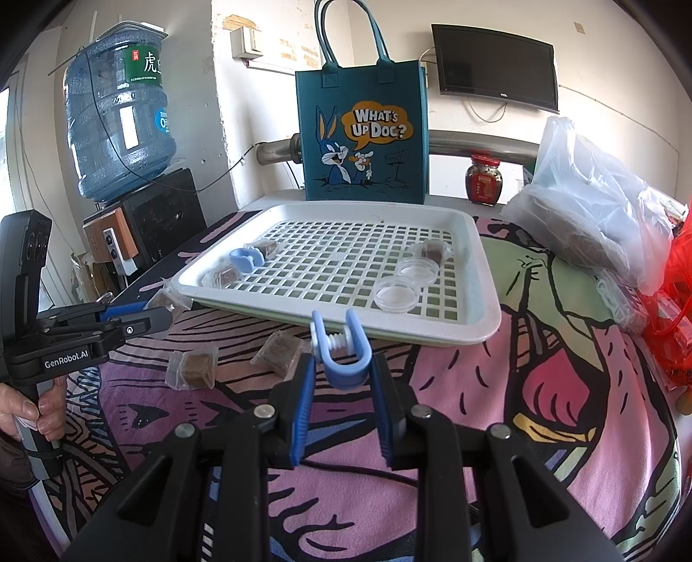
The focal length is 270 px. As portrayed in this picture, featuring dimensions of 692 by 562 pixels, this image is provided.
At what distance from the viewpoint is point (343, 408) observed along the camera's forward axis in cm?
16.2

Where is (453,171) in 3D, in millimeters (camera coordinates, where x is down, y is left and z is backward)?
(-727, -668, -1393)

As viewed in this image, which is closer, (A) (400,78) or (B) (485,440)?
(B) (485,440)

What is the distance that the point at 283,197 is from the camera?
595 mm

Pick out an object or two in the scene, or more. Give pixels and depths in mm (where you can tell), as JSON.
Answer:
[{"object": "water bottle", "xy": [116, 116]}, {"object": "light-blue clip", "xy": [348, 375], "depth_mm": 109}, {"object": "red-lidded jar", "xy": [484, 179], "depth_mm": 445}]

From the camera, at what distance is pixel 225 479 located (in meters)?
0.047

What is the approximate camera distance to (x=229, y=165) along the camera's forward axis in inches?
20.76

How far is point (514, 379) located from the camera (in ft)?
0.515

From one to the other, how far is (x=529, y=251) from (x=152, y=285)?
0.544m

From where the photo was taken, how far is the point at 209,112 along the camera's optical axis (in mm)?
451

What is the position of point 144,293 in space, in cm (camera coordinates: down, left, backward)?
(0.2, 28.0, -30.0)

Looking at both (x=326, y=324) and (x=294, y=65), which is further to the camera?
(x=294, y=65)

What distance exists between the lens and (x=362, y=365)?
11.1cm

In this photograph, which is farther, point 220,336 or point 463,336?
point 220,336

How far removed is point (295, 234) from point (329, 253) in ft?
0.274

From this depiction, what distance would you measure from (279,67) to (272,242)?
2.227 ft

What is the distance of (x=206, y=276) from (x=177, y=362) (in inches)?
4.75

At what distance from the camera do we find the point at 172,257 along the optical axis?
385 millimetres
